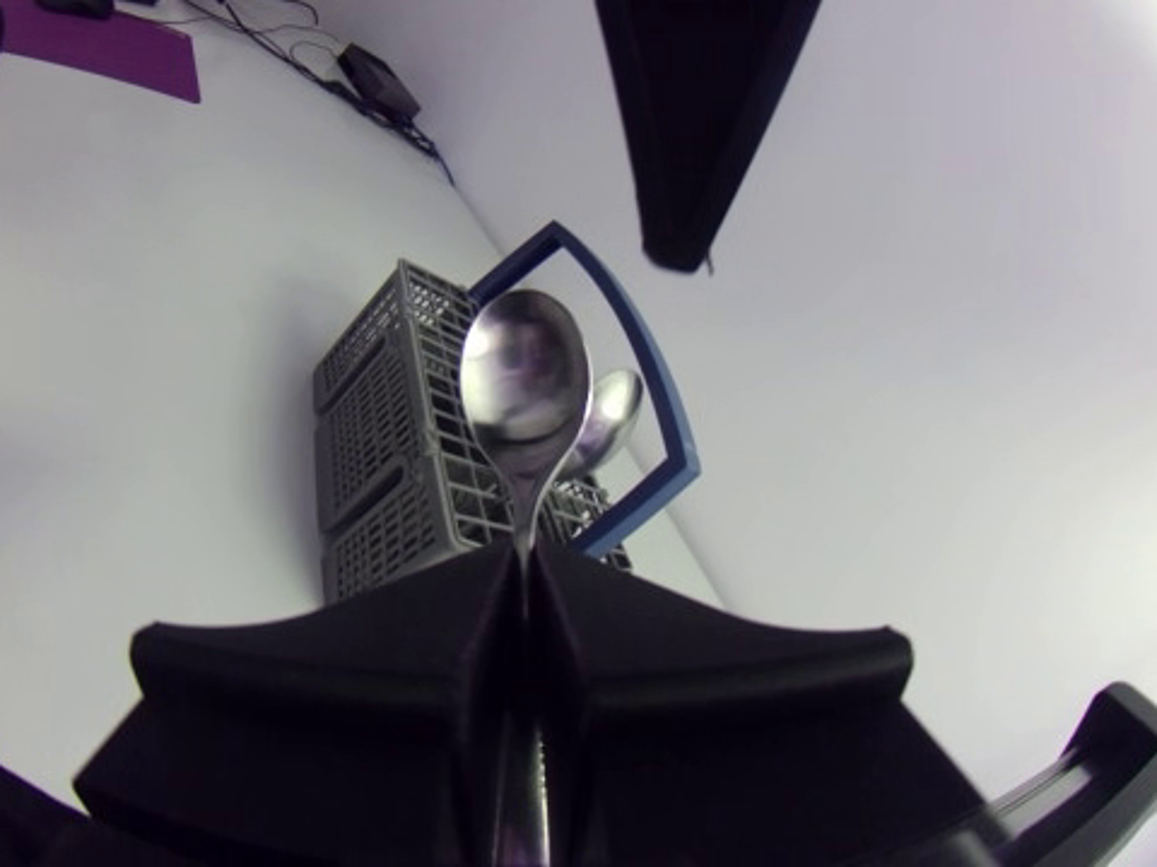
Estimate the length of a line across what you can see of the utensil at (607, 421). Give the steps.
Real span ≈ 5.2 cm
Endpoints: (587, 473), (627, 372)
Span in pixels = √((627 - 587)² + (473 - 372)²) = 109 px
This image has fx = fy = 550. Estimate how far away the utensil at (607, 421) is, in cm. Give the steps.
Distance from the camera = focal length · real span / span in pixels = 550 · 5.2 / 109 = 26.2 cm
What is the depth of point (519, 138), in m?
0.94
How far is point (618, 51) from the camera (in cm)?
9.7
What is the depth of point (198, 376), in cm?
31.5
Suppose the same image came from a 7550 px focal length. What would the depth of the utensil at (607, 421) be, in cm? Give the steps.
Distance from the camera = focal length · real span / span in pixels = 7550 · 5.2 / 109 = 360.2 cm
